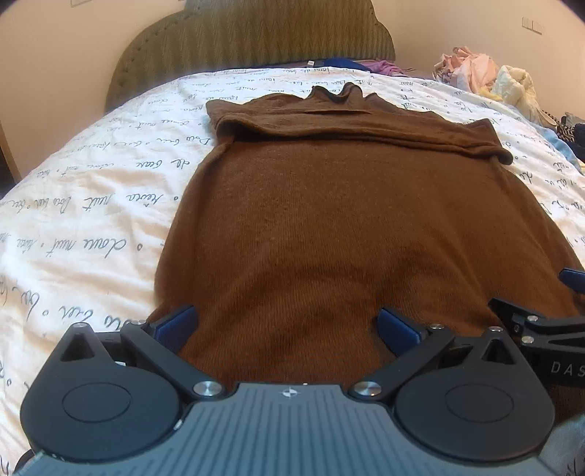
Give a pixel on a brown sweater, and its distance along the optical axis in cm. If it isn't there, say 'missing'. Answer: (347, 219), 19.2 centimeters
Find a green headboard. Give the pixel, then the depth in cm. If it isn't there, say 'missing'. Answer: (255, 33), 100.3 centimeters
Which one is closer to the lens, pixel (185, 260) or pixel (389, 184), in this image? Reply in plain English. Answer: In this photo, of pixel (185, 260) and pixel (389, 184), the one closer to the camera is pixel (185, 260).
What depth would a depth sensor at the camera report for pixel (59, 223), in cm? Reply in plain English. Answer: Pixel (59, 223) lies at roughly 20.5 centimeters from the camera.
